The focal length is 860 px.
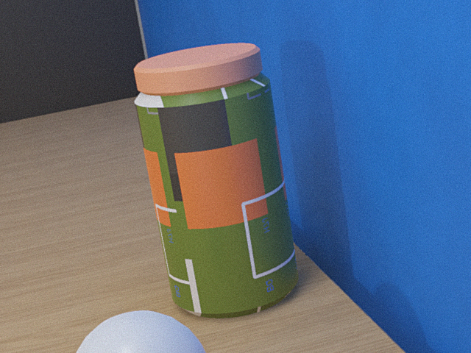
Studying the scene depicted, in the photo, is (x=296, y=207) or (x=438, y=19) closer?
(x=438, y=19)

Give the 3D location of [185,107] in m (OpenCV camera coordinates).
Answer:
(-0.027, -0.036, 0.452)

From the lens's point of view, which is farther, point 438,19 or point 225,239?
point 225,239

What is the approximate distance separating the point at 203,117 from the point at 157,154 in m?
0.037

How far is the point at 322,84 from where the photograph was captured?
0.514 m

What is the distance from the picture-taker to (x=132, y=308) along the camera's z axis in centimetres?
52.6

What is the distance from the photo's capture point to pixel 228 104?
45.4cm

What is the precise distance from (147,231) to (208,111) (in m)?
0.228

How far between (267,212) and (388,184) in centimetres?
7.2

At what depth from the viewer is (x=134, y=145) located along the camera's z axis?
943 millimetres

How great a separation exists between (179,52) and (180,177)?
83 millimetres

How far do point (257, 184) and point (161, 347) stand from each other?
0.471 ft

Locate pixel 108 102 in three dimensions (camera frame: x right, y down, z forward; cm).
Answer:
(-18.1, -10.6, 122.9)

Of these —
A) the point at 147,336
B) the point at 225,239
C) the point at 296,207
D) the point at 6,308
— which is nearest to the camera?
the point at 147,336

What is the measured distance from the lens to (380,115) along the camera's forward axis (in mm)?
437

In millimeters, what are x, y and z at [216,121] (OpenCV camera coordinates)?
(-10, -29, 454)

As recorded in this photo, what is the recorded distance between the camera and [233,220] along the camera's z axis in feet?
1.541

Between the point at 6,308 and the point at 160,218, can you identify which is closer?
the point at 160,218

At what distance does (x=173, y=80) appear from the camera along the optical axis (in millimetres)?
452

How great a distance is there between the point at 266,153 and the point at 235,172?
2.2 cm

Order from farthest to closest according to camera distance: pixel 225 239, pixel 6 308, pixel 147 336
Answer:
1. pixel 6 308
2. pixel 225 239
3. pixel 147 336

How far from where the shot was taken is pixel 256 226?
0.475 meters

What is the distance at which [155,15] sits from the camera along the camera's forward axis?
109.1 centimetres
